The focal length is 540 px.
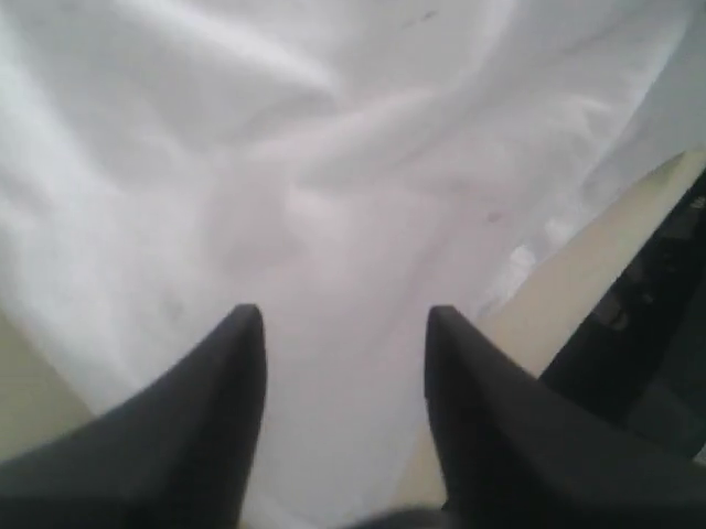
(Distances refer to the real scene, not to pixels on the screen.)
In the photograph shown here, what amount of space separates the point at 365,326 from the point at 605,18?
0.211 metres

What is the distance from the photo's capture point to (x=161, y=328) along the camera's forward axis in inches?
8.47

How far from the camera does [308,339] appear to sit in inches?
9.42

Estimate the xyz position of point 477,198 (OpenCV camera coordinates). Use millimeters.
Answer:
(63, -21, 272)

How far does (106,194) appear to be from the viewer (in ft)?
0.672

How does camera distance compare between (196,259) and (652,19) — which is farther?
(652,19)

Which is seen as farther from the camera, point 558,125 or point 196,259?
point 558,125

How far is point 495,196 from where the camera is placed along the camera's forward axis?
0.908ft

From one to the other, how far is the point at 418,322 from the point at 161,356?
118mm

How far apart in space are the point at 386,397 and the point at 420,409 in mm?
20

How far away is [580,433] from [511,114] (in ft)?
0.745

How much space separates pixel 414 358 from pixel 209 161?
5.21 inches

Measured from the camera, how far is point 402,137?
25.2 centimetres

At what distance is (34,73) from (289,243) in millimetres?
111

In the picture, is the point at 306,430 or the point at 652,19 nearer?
the point at 306,430

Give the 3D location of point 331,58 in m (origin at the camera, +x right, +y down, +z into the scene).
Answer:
(-0.008, -0.078, 0.235)

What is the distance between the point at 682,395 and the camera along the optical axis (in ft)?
1.379

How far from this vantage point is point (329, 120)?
9.33 inches

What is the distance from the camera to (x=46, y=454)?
0.230ft

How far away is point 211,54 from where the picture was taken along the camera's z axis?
0.708 ft

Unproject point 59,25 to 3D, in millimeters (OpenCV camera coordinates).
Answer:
(-103, -75, 193)
